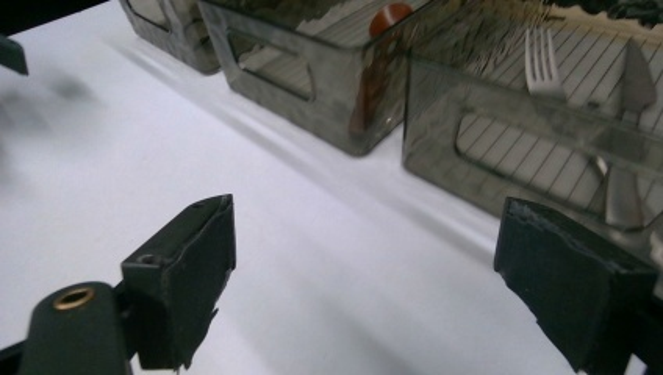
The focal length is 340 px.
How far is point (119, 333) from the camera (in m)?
0.052
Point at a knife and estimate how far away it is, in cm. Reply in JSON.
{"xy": [624, 217], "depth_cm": 13.8}
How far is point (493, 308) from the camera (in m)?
0.153
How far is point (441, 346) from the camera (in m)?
0.146
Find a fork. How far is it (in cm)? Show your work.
Pixel: (541, 74)
Edge pixels: (526, 69), (555, 62)
Apparent size = √((555 − 526)² + (69 − 62)²) = 30 px
Actual size ≈ 2.4 cm
Distance from the camera = focal length × actual size ÷ apparent size = 340 × 2.4 ÷ 30 = 27.2 cm
